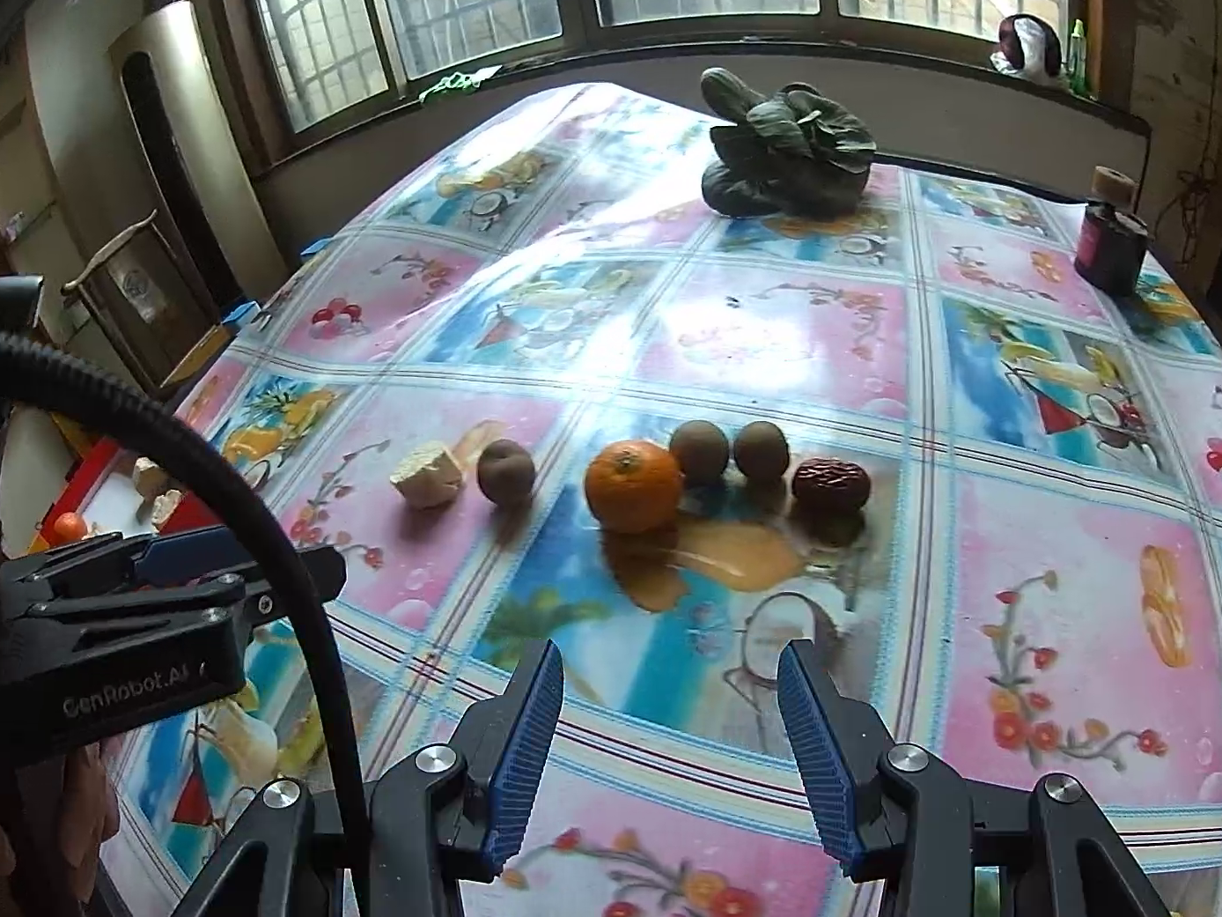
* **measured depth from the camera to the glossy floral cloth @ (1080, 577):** 16 cm
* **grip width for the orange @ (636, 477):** 3 cm
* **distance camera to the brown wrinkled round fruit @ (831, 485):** 18 cm
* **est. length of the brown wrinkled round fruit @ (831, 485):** 3 cm
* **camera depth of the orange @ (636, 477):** 18 cm
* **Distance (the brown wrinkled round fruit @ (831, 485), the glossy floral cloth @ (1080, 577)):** 10 cm
